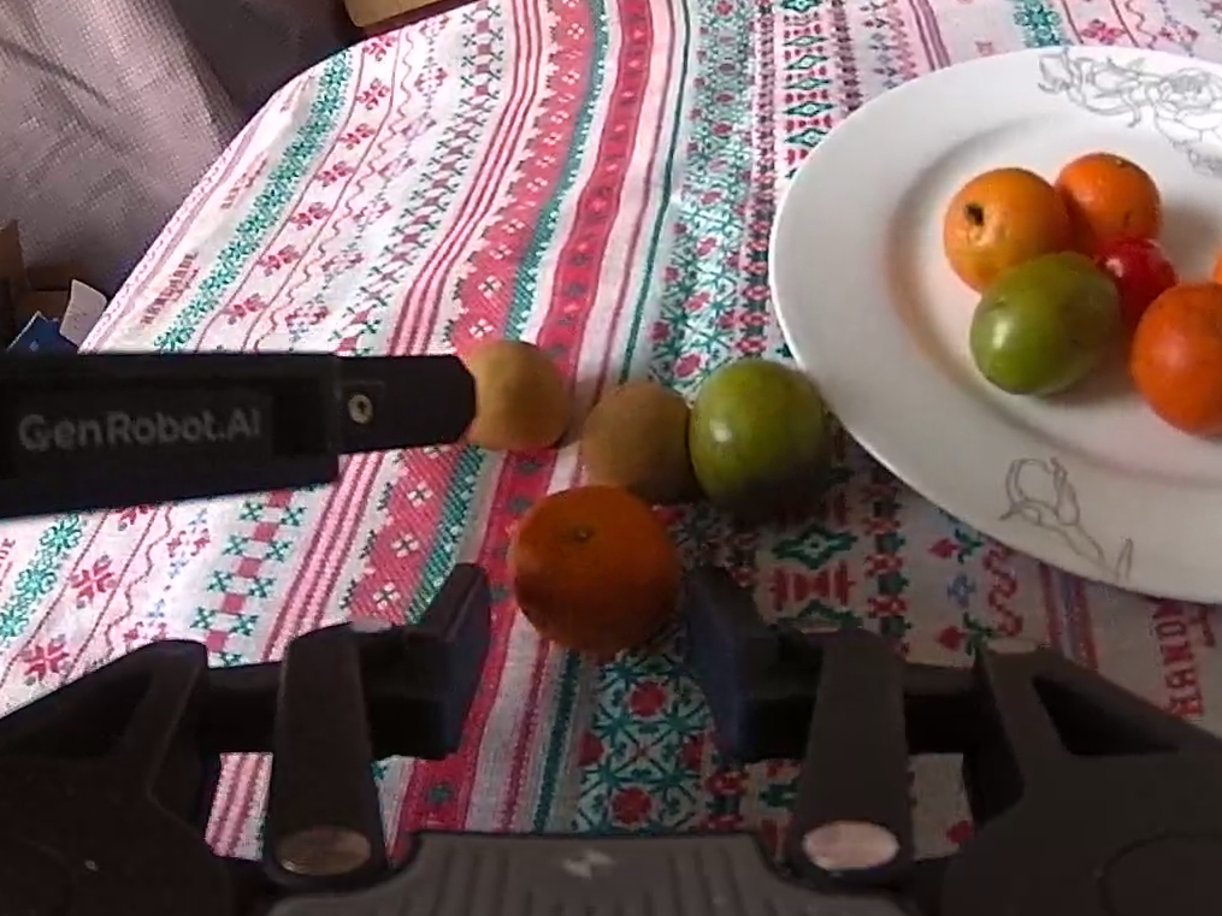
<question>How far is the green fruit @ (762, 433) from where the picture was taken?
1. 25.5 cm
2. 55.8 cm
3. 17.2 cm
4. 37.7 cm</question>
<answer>3</answer>
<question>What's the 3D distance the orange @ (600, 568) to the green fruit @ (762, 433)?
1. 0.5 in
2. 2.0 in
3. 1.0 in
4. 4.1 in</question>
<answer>2</answer>
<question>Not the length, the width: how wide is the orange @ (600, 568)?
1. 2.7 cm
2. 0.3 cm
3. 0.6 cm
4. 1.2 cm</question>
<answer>1</answer>
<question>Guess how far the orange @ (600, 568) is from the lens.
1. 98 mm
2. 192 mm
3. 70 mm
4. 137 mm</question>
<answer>4</answer>
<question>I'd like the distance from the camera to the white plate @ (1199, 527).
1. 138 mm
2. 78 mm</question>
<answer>1</answer>
